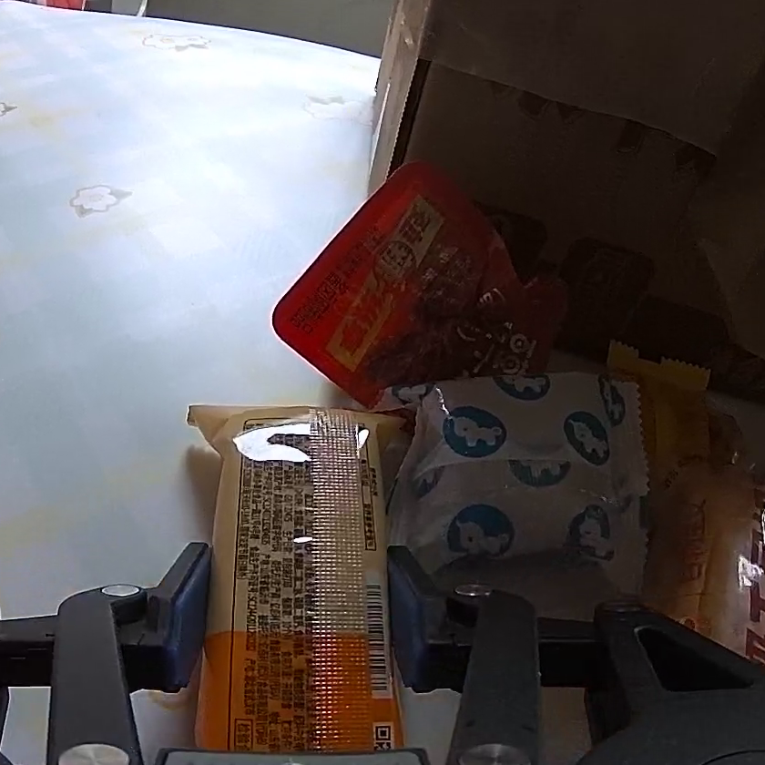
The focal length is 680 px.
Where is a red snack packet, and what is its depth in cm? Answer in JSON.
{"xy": [415, 296], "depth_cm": 19.0}
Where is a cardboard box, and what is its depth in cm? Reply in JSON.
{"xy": [729, 66], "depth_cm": 14.8}
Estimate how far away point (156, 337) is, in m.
0.21
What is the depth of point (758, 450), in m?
0.22
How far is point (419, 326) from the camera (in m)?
0.19
